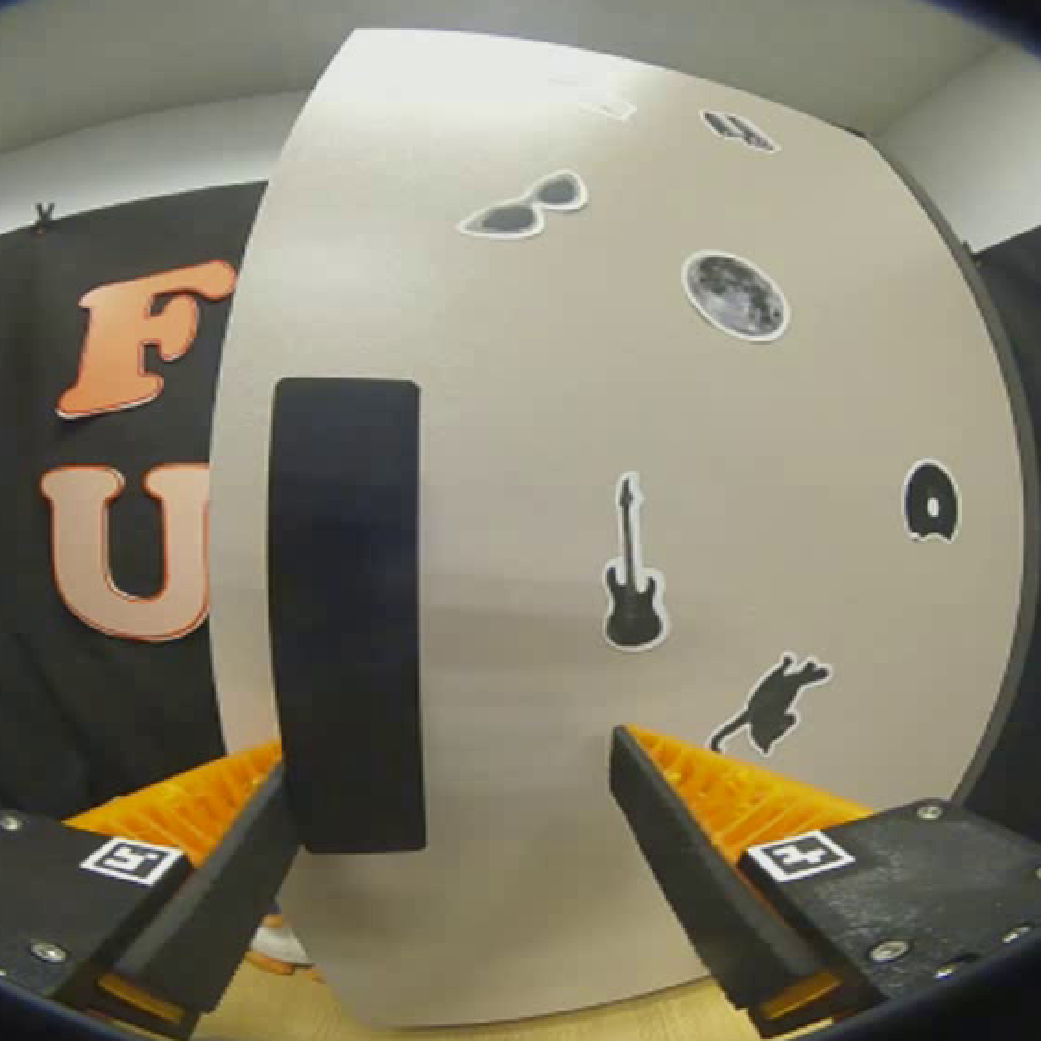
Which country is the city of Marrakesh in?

Morocco

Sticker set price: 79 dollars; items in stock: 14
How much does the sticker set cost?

The sticker set costs 79 dollars.

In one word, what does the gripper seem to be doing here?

Reaching

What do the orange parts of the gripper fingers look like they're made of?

They look like they're made of plastic.

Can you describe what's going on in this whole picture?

A gripper with two black and orange fingers is reaching toward a large beige panel that has a long dark vertical strip on its left side. The panel is decorated with black-and-white stickers, including sunglasses, a moon, a guitar and a cat. Behind it, orange letters hang on a black cloth.

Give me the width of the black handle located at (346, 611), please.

Approximately 32 millimeters

